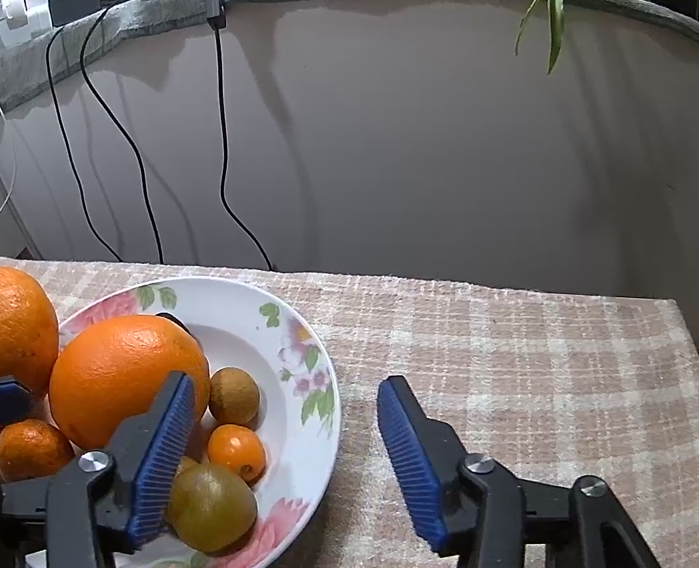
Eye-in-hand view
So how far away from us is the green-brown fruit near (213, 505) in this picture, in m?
0.117 m or so.
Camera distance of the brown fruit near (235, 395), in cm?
Roughly 17.2 cm.
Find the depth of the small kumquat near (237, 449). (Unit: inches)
Looks like 6.0 in.
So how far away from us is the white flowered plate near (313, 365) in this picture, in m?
0.179 m, roughly.
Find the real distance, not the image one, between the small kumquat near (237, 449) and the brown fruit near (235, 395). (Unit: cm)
Approximately 2.7 cm.
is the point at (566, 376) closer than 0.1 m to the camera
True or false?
False.
